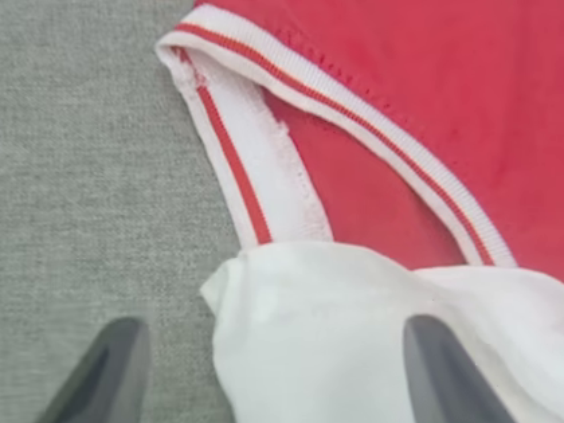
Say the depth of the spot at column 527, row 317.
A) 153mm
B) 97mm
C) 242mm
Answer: A
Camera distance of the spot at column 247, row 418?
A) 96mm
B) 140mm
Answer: B
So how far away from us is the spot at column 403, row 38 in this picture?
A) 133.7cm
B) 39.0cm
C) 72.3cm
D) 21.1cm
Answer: D
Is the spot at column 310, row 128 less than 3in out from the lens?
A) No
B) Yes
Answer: A
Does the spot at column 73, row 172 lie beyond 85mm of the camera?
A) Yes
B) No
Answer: A
